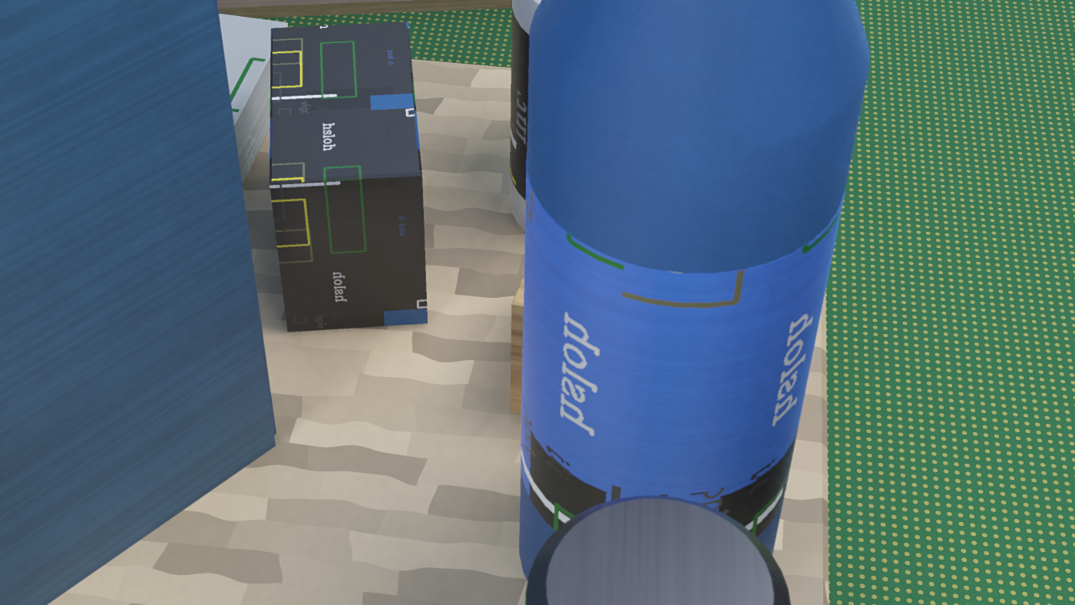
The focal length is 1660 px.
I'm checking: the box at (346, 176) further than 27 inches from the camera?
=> No.
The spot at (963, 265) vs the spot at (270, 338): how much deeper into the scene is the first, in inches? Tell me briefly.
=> The gap is 38.5 inches.
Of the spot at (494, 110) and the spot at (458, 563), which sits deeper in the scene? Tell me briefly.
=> The spot at (494, 110) is the more distant one.
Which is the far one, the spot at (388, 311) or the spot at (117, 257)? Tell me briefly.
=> The spot at (388, 311) is the more distant one.
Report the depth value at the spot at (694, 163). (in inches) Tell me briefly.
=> Somewhere near 13.7 inches.
